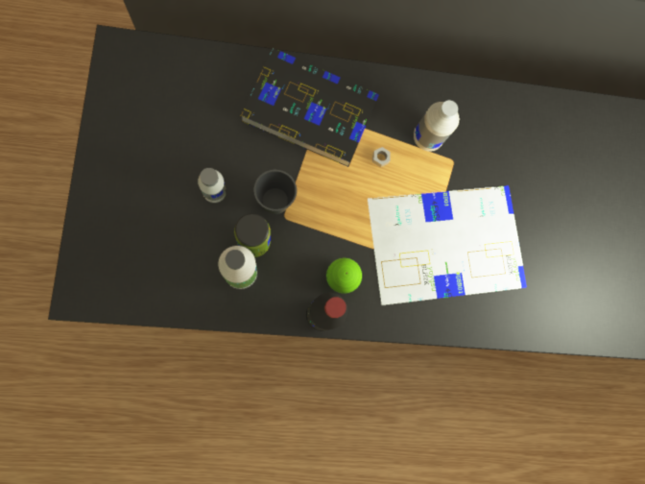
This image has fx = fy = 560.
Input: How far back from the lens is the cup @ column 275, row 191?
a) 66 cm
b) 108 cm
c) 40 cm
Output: b)
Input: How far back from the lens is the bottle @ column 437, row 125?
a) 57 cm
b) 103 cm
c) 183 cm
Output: b)
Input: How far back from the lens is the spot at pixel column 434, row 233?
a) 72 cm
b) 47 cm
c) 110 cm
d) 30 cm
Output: c)
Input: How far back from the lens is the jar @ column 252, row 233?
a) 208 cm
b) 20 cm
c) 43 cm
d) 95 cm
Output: d)
